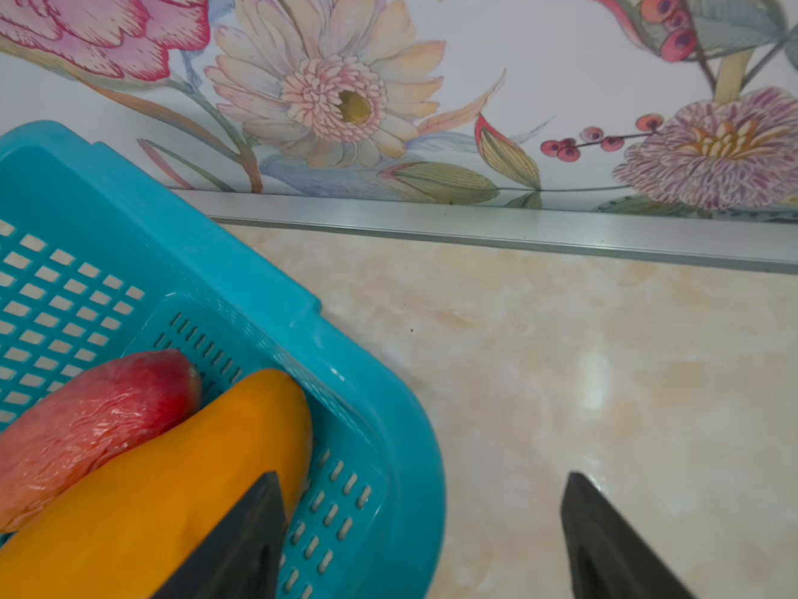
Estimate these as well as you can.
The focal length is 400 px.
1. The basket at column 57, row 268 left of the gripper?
yes
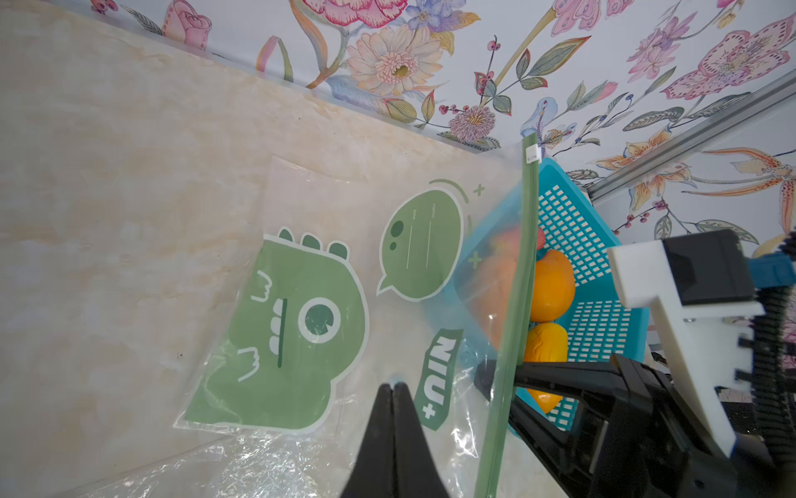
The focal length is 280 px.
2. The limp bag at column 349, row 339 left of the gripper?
yes
